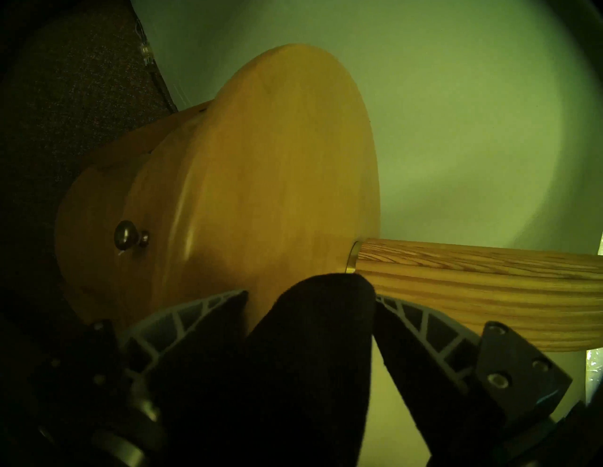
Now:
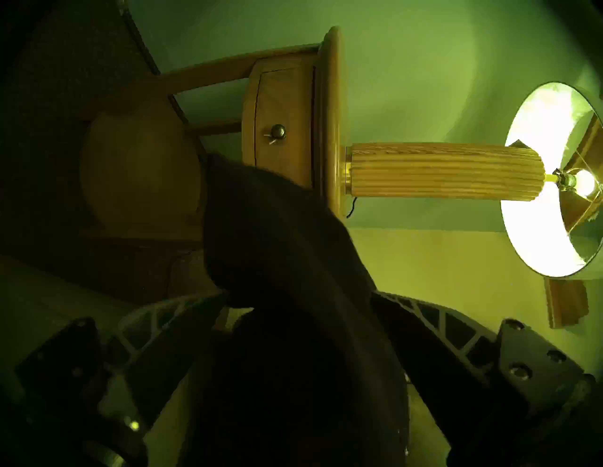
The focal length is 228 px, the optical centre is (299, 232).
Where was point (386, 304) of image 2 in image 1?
on the gripper
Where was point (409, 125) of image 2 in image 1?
[474, 208]
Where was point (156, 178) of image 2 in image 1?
hidden
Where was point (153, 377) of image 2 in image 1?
on the gripper
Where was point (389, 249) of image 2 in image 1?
hidden
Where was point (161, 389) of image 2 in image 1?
on the gripper
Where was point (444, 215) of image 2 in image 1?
hidden
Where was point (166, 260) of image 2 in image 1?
hidden
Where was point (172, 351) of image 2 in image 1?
on the gripper
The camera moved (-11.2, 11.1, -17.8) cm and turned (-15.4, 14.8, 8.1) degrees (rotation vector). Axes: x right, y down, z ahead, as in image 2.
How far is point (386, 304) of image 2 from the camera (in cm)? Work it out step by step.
In image 1: it moves with the camera, so can't triangulate
Depth ~ 10.0 cm
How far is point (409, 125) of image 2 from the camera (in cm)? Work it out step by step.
In image 1: (474, 208)
Lens distortion: too large to triangulate
Depth ~ 74.5 cm
